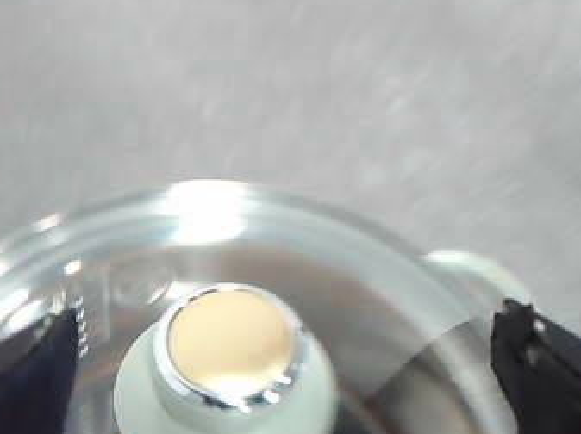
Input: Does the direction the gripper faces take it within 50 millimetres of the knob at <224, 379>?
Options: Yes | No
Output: No
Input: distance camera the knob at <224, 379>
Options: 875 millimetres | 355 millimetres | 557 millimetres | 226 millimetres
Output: 226 millimetres
